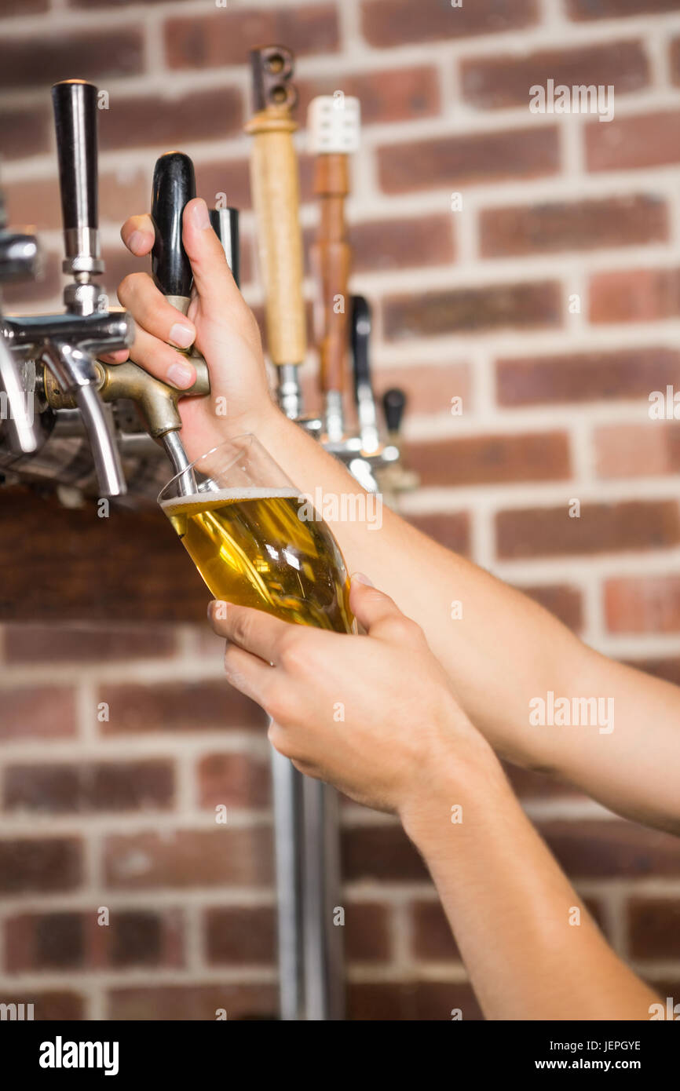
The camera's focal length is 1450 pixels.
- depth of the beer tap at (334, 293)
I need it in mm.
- Around 1279 mm.
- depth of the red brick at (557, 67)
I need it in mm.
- Around 1501 mm.
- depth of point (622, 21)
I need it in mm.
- Around 1492 mm.
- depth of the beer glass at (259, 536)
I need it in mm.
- Around 894 mm.
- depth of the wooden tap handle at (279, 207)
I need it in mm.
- Around 1159 mm.
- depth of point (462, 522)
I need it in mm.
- Around 1526 mm.
